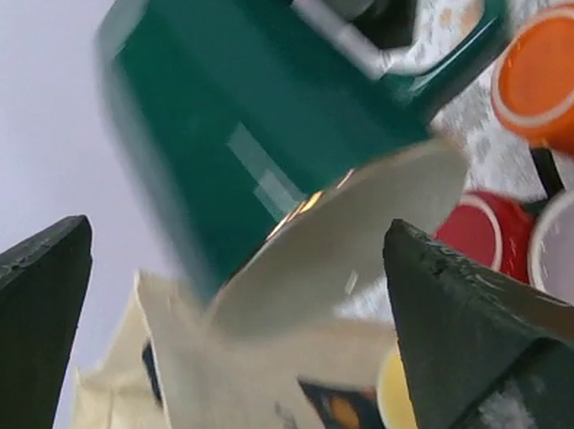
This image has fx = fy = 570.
If the two objects switched spots, which would shift left in the camera's view, the dark green mug at <279, 161> or the red mug at <488, 228>?
The red mug
To move the dark green mug at <279, 161> onto the spot of the red mug at <488, 228> by the shortest path, which way does it go in the image, left or right?
Right
